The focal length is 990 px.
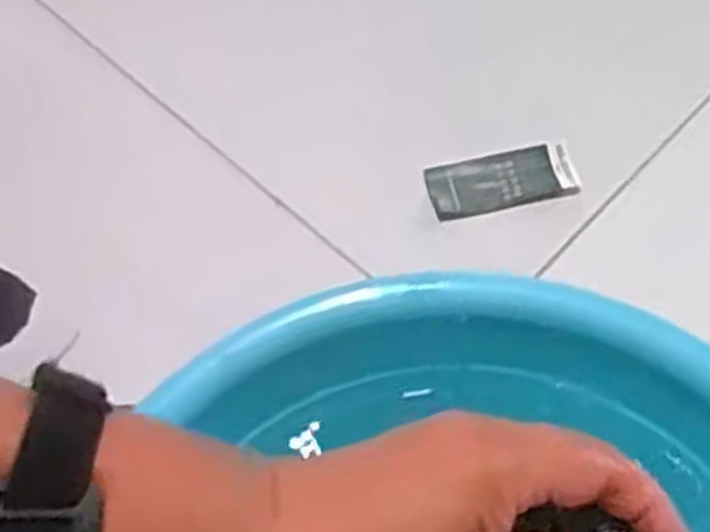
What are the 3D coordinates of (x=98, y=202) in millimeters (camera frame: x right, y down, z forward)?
(-454, -113, 1776)

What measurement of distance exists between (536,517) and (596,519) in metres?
0.02

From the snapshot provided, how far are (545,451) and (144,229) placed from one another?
1.50 meters

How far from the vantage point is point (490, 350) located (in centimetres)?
56.8

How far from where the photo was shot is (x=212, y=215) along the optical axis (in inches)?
68.82

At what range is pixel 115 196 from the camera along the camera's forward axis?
1.77 meters

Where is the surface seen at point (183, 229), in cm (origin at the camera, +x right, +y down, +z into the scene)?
(-30.1, -6.4, 175.7)

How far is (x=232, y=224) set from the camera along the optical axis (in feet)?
5.78

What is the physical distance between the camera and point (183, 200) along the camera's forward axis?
1.74 meters

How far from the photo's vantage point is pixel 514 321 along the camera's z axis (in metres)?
0.57

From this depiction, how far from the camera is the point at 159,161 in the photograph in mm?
1690

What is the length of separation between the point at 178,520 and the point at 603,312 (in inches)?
13.16

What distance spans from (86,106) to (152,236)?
251 mm

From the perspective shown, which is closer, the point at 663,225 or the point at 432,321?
the point at 432,321

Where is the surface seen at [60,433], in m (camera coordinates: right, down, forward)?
(-0.086, 0.049, 0.294)

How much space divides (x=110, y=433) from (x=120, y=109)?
4.611ft

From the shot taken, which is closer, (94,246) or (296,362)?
(296,362)

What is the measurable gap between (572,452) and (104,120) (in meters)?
1.45

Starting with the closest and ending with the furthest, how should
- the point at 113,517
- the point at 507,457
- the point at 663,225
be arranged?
1. the point at 113,517
2. the point at 507,457
3. the point at 663,225

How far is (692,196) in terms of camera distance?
2.563 ft

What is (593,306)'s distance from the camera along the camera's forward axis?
0.56 metres

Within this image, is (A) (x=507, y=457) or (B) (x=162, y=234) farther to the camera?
(B) (x=162, y=234)

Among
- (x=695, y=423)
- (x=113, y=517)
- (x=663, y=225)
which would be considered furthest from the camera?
(x=663, y=225)
